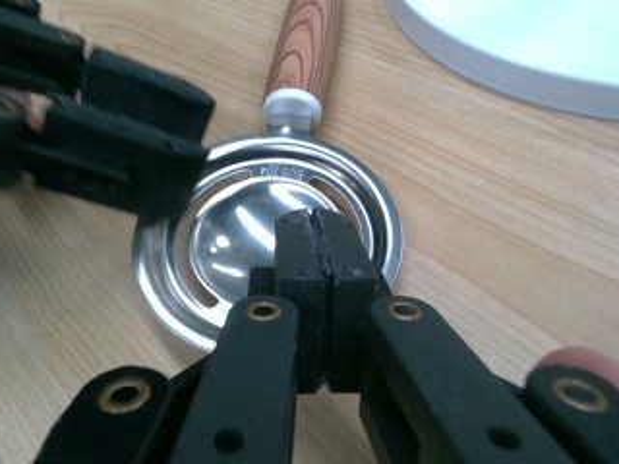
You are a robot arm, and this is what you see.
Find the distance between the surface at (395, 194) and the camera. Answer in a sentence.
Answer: In this image, the depth of the surface at (395, 194) is roughly 13.2cm.
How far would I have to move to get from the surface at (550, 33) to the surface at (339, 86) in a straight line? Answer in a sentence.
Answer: The segment joining the surface at (550, 33) and the surface at (339, 86) has a length of 7.3cm.
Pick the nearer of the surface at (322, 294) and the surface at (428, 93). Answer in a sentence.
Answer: Of the two, the surface at (322, 294) and the surface at (428, 93), the one nearest the camera is the surface at (322, 294).
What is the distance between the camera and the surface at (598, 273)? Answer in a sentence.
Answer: The surface at (598, 273) appears at a camera distance of 11.0cm.
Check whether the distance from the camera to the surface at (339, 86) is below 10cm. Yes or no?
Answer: No
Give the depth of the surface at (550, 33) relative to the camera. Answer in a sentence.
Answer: Looking through the camera, the surface at (550, 33) is about 14.7cm away.
